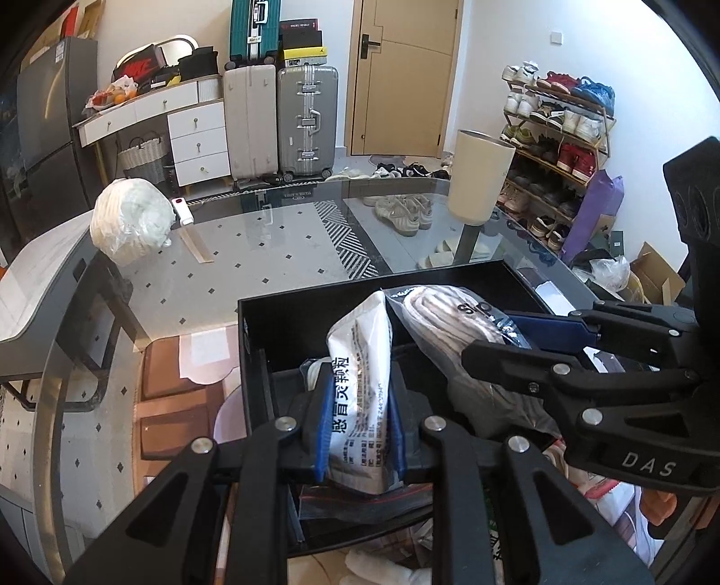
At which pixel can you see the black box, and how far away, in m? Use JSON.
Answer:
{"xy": [310, 311], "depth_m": 0.150}

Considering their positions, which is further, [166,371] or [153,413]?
[166,371]

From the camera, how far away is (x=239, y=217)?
34.3 centimetres

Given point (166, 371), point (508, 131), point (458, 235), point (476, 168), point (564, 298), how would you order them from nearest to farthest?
point (166, 371), point (564, 298), point (476, 168), point (458, 235), point (508, 131)

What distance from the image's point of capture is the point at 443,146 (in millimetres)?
2161

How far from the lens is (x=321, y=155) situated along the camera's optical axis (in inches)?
58.26

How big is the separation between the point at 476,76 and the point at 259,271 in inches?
94.66

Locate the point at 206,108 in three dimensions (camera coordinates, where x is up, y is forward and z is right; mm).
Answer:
(1031, 1060, -817)

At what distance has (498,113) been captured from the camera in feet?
4.897

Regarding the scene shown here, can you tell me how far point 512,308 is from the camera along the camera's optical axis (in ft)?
0.554

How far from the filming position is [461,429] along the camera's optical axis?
7.0cm

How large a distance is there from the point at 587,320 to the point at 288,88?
1.613 m

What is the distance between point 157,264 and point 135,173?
1.618m

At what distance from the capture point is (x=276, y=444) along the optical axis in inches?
2.61

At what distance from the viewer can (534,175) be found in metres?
1.253

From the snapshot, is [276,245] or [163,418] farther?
[276,245]

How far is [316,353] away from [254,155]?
1.580 m

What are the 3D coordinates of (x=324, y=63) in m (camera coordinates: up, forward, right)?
(1.371, 1.163, -0.194)
